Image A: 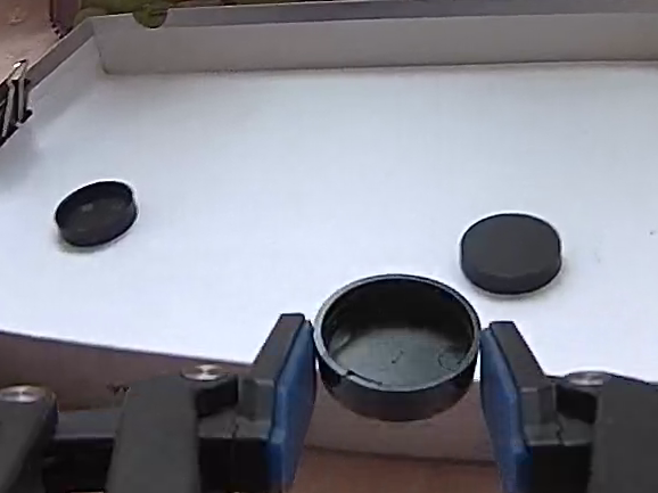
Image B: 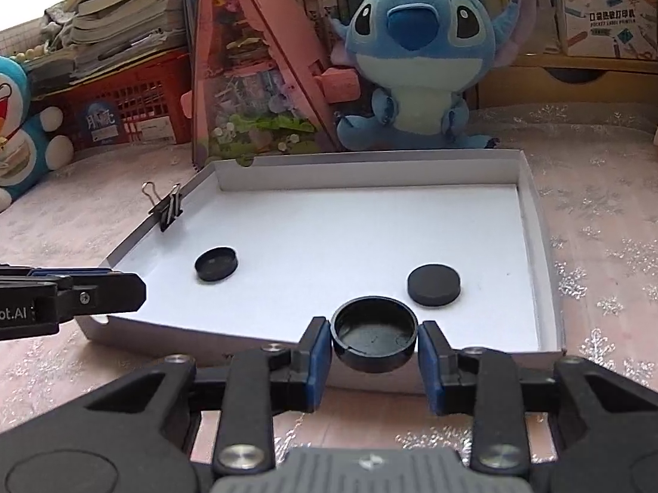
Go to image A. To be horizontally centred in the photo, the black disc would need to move left.
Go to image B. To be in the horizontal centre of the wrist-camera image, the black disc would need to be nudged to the left.
